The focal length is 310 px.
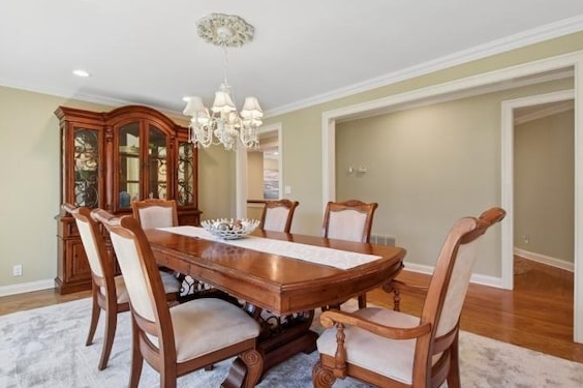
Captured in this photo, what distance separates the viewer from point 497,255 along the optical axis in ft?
12.1

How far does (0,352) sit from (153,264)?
186cm

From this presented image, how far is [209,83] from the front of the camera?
3442 millimetres

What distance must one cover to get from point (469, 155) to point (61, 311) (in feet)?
15.5

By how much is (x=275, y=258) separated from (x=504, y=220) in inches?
123

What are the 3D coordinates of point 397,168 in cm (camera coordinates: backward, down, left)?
(-456, -38, -155)

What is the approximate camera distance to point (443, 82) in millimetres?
2911

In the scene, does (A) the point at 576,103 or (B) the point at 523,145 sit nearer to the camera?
(A) the point at 576,103

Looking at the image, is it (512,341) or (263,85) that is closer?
(512,341)

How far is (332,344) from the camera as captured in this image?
4.46ft

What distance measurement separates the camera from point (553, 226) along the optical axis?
478 cm

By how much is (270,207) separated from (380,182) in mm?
2210

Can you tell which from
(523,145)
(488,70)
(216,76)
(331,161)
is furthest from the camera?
(523,145)

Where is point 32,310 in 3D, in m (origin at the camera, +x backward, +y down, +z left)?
(-2.85, 1.08, 2.39)

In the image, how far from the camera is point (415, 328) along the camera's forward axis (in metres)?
1.12

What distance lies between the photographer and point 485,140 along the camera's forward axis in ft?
12.4

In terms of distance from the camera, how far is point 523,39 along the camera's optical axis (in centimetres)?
244

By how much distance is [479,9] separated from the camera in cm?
210

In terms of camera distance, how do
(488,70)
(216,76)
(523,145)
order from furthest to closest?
(523,145), (216,76), (488,70)

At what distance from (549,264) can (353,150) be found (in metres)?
3.44

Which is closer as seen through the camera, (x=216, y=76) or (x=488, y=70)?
(x=488, y=70)

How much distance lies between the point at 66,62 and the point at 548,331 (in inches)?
187

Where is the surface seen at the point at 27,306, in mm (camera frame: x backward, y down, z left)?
(-2975, 1083, 2543)
